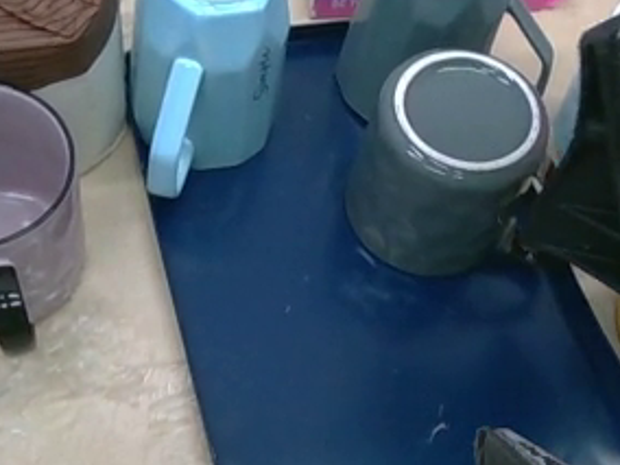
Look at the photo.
(1) For the dark grey ceramic mug seen at (455, 145) to end up horizontally centred in the image, which way sideways does it need to move?
Solution: left
(2) Is the dark grey ceramic mug seen at (455, 145) too wide to grasp if the fingers open to 3.7 cm?
Solution: yes
(3) Given that the light blue mug seen at (210, 3) won't move, must the dark grey ceramic mug seen at (455, 145) go left or right to reach it?
Solution: left
(4) Toward the light blue mug seen at (210, 3), does the dark grey ceramic mug seen at (455, 145) need to move up or down in the image?
Solution: up
